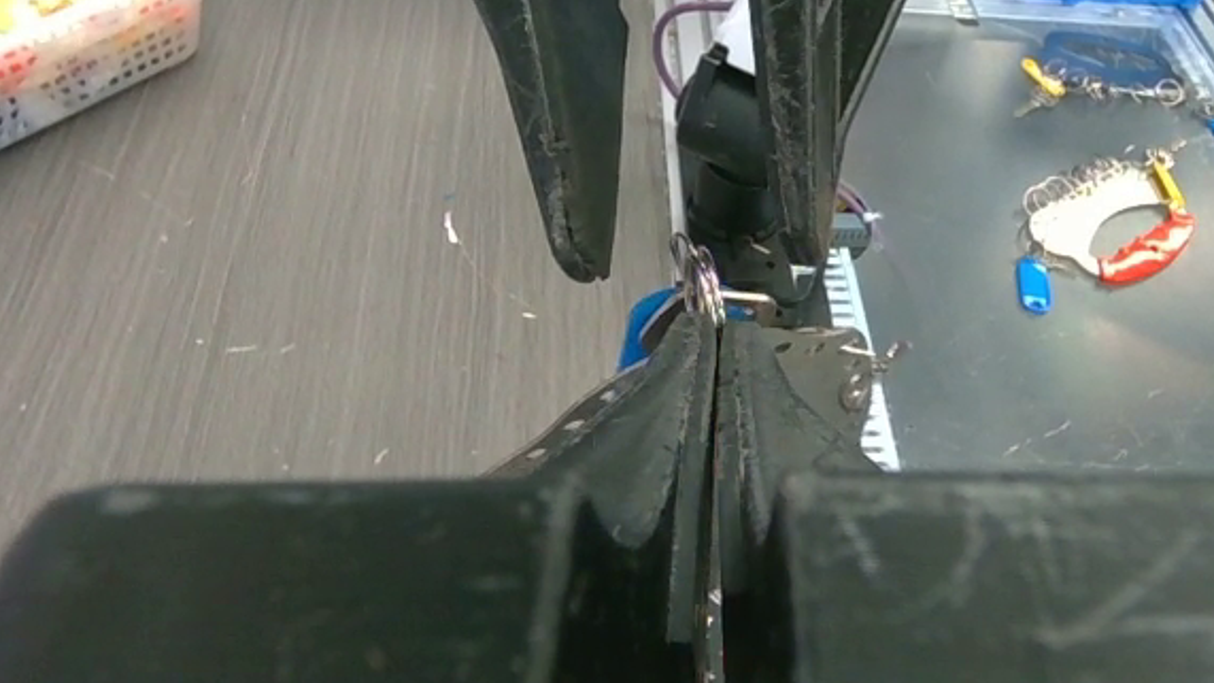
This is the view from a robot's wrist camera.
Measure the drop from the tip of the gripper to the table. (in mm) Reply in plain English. The fingertips are 382 mm off the table.
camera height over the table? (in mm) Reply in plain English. The camera is 507 mm above the table.
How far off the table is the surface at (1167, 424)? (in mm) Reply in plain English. Measured up from the table, the surface at (1167, 424) is at 0 mm.
